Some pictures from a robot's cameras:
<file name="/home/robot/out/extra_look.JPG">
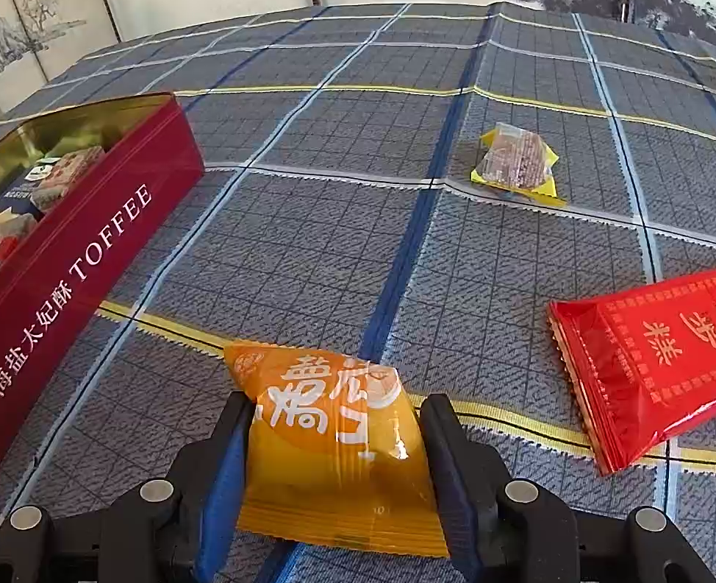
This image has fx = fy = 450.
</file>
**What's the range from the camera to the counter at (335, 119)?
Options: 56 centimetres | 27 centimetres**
27 centimetres

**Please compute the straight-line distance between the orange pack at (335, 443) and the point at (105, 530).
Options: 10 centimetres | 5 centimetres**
5 centimetres

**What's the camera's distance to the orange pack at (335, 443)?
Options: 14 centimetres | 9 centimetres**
9 centimetres

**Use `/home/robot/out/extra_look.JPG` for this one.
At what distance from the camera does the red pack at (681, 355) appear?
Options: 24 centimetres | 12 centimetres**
12 centimetres

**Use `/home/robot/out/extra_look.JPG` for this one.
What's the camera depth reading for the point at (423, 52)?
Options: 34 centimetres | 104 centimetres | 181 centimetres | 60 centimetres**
34 centimetres

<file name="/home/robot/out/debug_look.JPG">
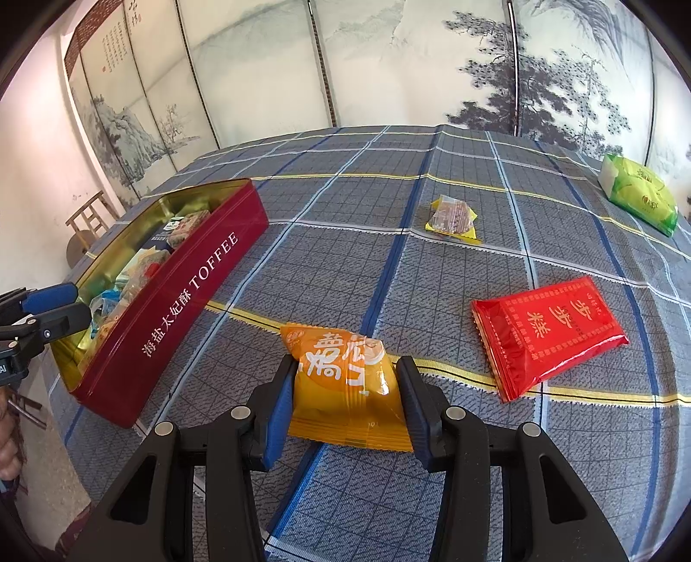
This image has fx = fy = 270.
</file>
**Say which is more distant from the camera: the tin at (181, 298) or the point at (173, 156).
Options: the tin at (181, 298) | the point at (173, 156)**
the point at (173, 156)

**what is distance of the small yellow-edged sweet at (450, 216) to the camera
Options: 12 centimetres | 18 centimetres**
18 centimetres

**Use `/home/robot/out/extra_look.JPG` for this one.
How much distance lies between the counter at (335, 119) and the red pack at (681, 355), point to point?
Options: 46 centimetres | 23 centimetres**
23 centimetres

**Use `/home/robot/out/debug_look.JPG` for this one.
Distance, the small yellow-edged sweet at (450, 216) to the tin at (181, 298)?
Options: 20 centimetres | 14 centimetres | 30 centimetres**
20 centimetres

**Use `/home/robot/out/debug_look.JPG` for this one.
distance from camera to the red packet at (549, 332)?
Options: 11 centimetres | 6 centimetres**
11 centimetres

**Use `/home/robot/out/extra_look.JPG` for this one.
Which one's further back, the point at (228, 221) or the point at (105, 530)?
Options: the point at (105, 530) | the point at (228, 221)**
the point at (228, 221)

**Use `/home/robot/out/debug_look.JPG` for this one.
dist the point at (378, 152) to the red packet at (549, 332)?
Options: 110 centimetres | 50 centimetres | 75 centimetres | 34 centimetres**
34 centimetres

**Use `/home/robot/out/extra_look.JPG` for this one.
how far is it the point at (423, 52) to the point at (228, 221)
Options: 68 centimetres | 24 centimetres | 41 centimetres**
24 centimetres

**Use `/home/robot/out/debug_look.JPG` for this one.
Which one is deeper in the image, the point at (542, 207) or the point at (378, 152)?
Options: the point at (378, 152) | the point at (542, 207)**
the point at (378, 152)

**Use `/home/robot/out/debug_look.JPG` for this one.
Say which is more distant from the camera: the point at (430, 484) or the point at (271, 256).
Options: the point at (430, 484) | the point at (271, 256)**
the point at (271, 256)

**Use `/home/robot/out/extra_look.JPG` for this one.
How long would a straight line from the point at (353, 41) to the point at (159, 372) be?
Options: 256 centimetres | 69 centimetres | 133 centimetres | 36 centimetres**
36 centimetres

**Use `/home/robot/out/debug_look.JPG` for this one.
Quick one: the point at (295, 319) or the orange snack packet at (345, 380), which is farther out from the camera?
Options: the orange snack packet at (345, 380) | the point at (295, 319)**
the point at (295, 319)

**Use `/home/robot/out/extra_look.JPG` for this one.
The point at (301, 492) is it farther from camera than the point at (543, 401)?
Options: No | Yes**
No

